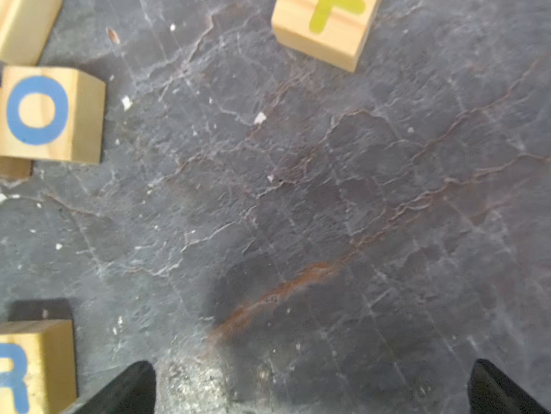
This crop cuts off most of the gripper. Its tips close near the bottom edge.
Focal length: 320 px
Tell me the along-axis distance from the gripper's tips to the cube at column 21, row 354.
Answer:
16 mm
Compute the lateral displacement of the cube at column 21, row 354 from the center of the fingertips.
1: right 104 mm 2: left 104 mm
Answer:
2
